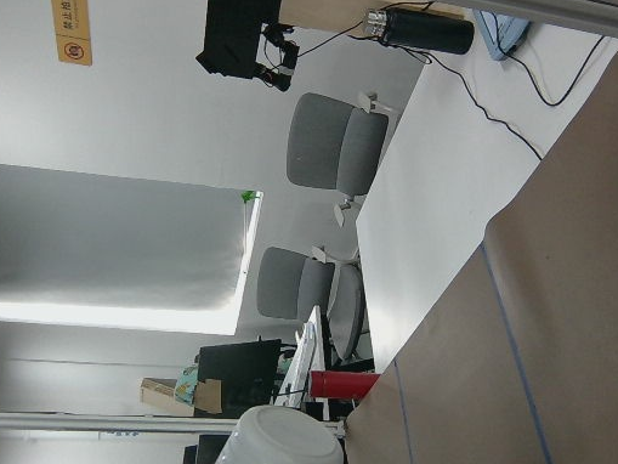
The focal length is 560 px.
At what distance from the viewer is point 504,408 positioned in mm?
756

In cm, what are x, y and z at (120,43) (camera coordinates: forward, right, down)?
(266.3, -88.7, -89.0)

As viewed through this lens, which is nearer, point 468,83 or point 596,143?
point 596,143

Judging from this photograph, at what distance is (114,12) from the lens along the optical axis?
2.546m

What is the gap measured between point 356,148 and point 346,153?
0.059m

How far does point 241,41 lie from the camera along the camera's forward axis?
48.70 inches

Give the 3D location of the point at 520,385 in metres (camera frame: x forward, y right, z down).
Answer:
(0.724, 0.274, 0.199)

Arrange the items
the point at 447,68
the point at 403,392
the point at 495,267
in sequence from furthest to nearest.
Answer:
the point at 447,68, the point at 403,392, the point at 495,267

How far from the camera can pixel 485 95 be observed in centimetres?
110.3

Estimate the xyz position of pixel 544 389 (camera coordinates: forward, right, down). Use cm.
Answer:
(67.5, 28.5, 19.1)

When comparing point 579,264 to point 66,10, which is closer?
point 579,264

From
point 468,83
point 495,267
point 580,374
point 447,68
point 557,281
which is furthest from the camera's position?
point 447,68

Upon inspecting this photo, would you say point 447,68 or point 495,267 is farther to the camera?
point 447,68

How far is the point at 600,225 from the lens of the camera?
23.94 inches

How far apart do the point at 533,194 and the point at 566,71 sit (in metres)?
0.253

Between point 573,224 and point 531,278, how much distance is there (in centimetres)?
10.3

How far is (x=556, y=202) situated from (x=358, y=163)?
1.898 m

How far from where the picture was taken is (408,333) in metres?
1.364

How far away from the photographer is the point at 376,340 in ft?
5.199

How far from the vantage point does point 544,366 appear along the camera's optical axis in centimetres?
68.0

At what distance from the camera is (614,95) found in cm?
60.2

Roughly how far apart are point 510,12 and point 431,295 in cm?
81.9

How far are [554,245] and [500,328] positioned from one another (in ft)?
0.515
